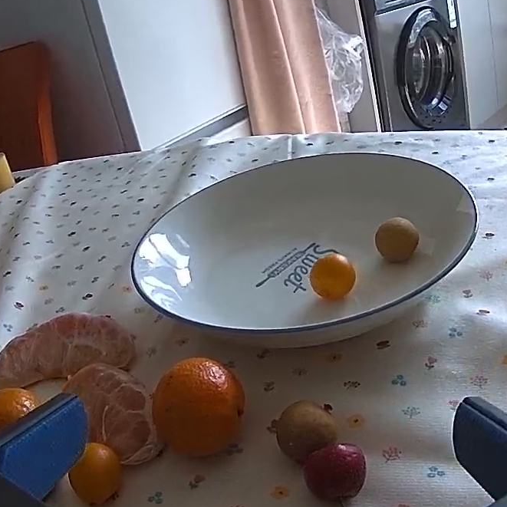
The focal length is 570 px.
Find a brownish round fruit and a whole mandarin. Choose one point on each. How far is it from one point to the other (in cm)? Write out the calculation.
Brownish round fruit: pixel (307, 429), depth ≈ 22.5 cm
Whole mandarin: pixel (199, 406), depth ≈ 23.1 cm
Offset across the image ≈ 4.5 cm
Depth offset = 23.1 - 22.5 = 0.6 cm
Distance = √(offset across the image² + depth offset²) = √(4.5² + 0.6²) = 4.5 cm
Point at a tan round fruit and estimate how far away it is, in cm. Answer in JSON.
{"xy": [397, 239], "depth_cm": 33.2}
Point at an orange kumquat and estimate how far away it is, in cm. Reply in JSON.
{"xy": [334, 275], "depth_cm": 31.4}
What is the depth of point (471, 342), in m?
0.272
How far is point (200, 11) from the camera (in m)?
1.197
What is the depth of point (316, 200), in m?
0.409
